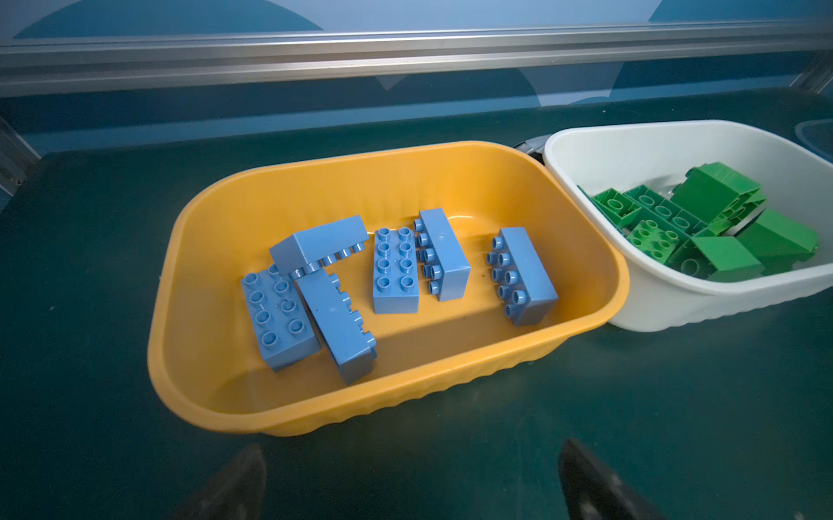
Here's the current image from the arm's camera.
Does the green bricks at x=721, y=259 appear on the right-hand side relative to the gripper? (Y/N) Y
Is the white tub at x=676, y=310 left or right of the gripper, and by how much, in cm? Close to 16.0 centimetres to the right.
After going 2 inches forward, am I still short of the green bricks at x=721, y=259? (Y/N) Y
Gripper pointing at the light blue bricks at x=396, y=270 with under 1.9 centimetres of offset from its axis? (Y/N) Y
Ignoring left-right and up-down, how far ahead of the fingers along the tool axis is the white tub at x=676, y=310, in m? 0.085 metres or so.
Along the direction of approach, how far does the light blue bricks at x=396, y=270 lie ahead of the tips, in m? Around 0.128 metres forward.
